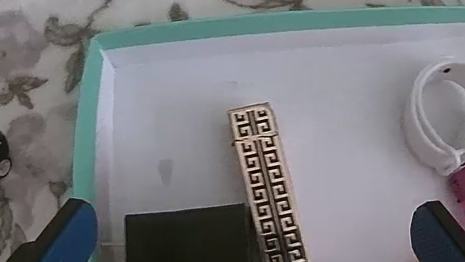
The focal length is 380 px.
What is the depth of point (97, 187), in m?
0.163
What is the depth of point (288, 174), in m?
0.164
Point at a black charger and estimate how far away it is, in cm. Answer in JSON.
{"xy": [189, 251], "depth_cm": 13.7}
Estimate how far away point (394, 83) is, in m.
0.200
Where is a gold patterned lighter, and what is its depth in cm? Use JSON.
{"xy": [269, 193], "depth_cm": 16.0}
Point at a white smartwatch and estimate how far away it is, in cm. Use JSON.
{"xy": [448, 125], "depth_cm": 19.0}
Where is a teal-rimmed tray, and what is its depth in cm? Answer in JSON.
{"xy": [88, 125], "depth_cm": 16.4}
